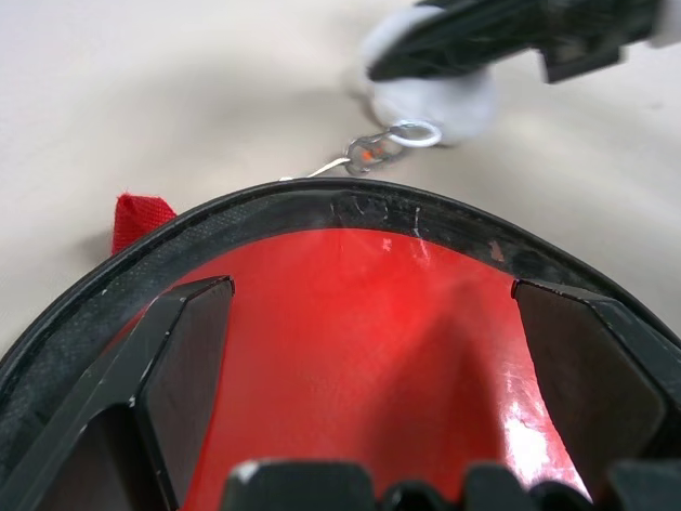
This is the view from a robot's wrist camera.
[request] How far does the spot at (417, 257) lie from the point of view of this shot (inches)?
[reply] Roughly 5.2 inches.
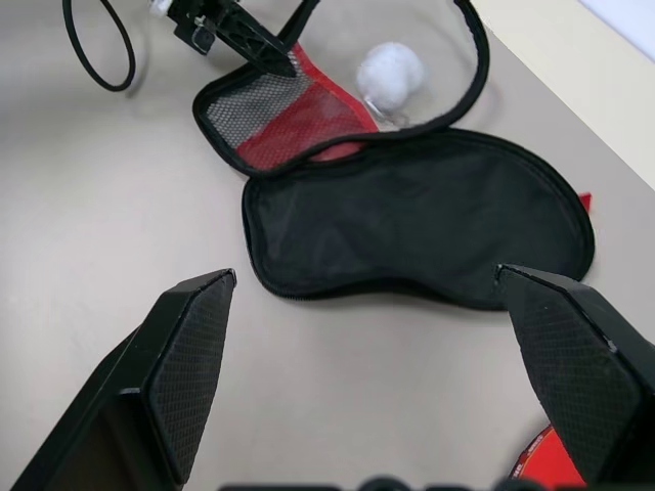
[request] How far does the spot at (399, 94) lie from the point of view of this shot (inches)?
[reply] Roughly 14.2 inches.
